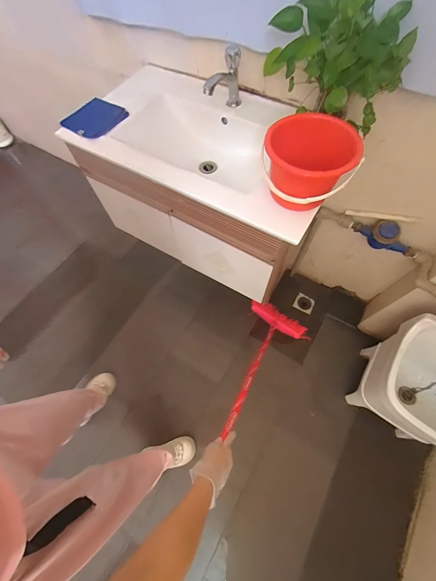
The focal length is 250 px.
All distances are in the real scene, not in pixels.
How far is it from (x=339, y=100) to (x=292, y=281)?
1027mm

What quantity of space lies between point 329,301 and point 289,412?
0.619 m

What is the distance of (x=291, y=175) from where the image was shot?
1.634 feet

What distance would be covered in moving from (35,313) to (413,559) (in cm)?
266.2

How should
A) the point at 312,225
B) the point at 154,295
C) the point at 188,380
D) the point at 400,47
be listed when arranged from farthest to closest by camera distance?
the point at 154,295
the point at 188,380
the point at 312,225
the point at 400,47

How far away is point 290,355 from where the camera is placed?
130.4 centimetres

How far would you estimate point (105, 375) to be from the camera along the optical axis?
3.950 feet

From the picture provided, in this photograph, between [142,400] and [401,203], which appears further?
[142,400]

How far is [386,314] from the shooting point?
109.6cm

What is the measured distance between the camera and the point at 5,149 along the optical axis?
6.615 feet

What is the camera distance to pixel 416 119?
629 millimetres

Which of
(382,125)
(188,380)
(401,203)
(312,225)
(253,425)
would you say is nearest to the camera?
(382,125)

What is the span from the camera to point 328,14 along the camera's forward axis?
1.576 ft

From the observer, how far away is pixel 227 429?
63.2 cm

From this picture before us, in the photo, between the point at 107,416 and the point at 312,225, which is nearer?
the point at 312,225

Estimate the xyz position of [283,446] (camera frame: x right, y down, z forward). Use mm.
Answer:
(307, 725, 1157)

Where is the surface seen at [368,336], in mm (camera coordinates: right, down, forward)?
(744, 226, 1230)

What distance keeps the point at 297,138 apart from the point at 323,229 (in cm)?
56.8

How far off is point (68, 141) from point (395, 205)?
1072mm

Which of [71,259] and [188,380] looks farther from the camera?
[71,259]

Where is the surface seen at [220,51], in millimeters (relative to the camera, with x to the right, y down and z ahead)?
(8, -794, 825)

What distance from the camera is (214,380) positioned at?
133.9cm

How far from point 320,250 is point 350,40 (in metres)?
0.783
